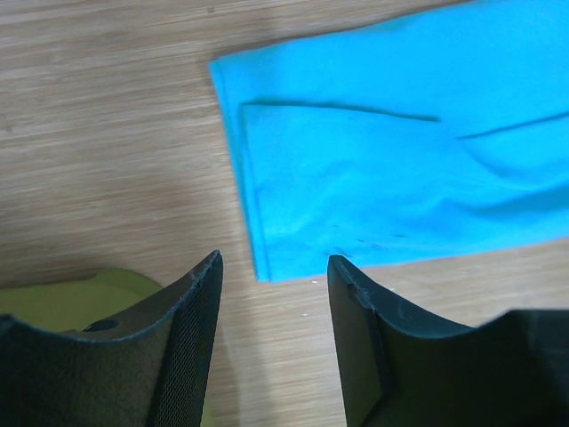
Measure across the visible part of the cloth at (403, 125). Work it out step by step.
Real size ~ 18.1 cm
Endpoints: (387, 23), (425, 259)
Apparent size = sqrt((425 - 387)**2 + (259 - 23)**2) = 239 px
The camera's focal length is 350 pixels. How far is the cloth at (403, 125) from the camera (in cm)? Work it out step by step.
Depth = focal length * real size / apparent size = 350 * 18.1 / 239 = 26.5 cm
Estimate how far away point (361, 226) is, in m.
0.275
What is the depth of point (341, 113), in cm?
23.2
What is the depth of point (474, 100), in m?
0.237
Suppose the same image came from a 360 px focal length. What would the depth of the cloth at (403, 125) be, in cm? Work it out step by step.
Depth = focal length * real size / apparent size = 360 * 18.1 / 239 = 27.3 cm
